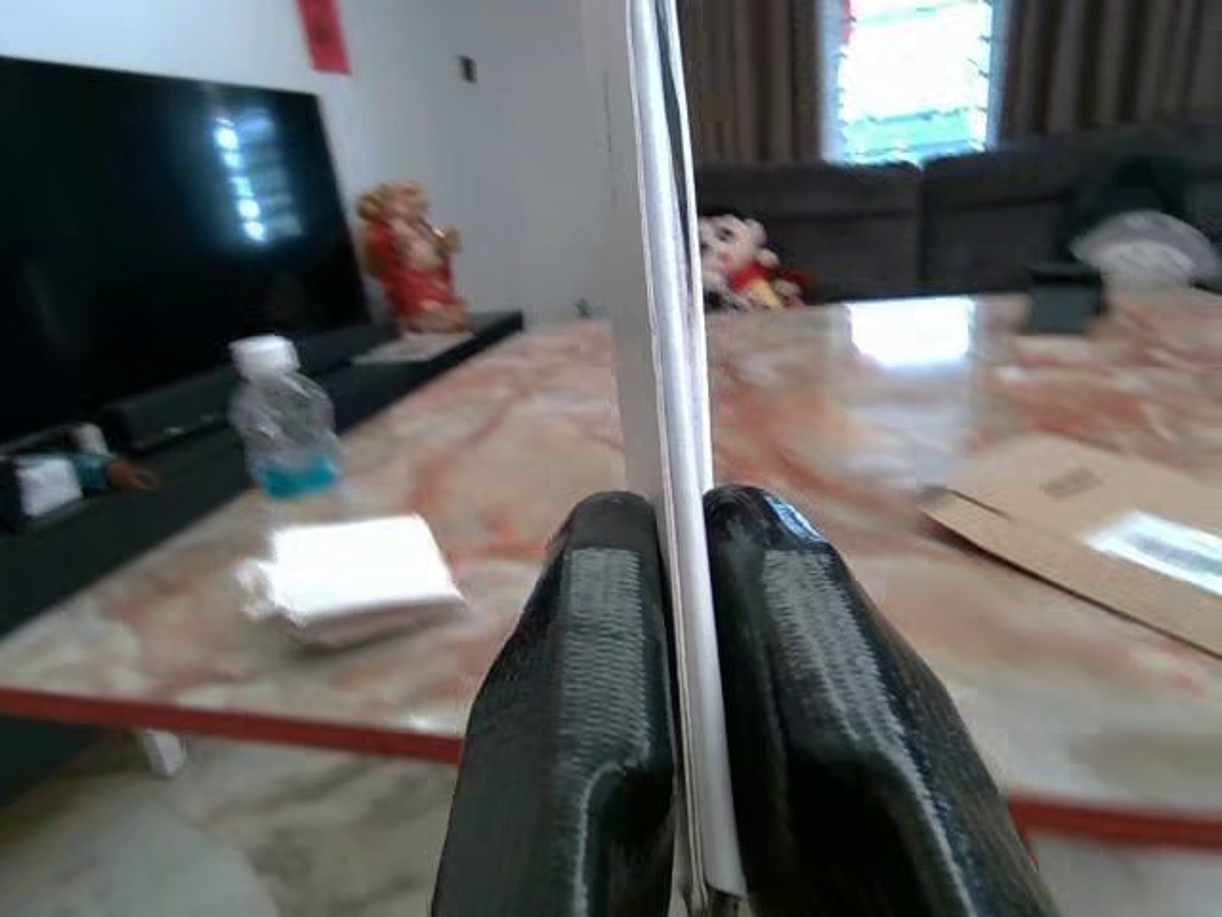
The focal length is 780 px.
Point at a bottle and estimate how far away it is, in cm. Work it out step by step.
Pixel: (281, 415)
Opposite edges: (267, 336), (297, 504)
Size in pixels = √((297 - 267)² + (504 - 336)²) = 171 px
Actual size ≈ 10.0 cm
Distance from the camera = focal length · actual size / size in pixels = 780 · 10.0 / 171 = 45.6 cm
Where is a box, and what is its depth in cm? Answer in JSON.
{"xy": [1121, 530], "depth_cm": 36.3}
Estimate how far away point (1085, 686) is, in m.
0.286
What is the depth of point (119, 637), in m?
0.412
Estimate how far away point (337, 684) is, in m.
0.346
